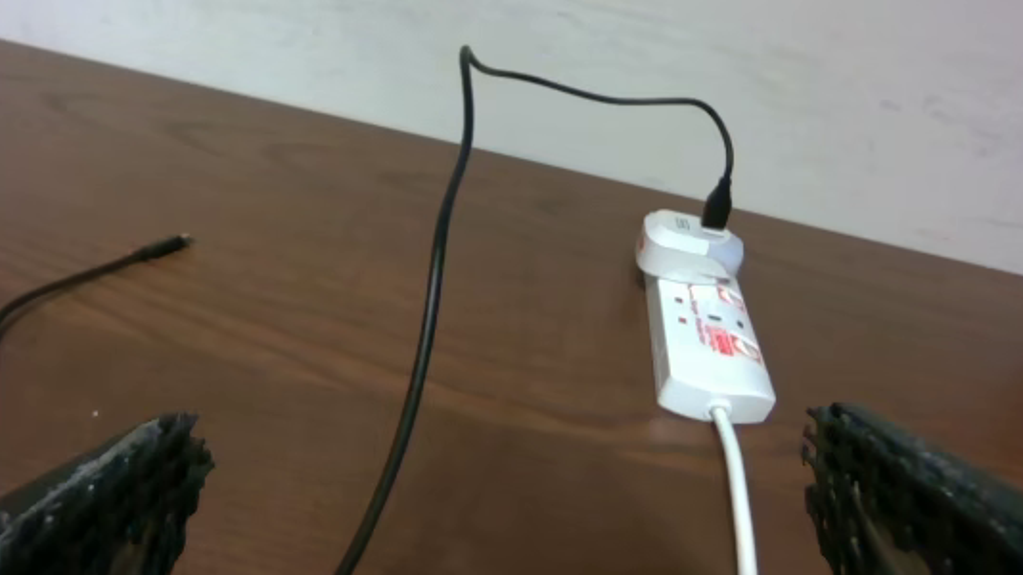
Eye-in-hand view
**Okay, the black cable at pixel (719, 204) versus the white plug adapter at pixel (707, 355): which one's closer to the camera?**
The white plug adapter.

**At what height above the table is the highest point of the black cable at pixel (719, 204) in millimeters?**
81 millimeters.

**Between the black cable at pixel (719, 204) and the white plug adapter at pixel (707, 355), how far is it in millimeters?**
116 millimeters.

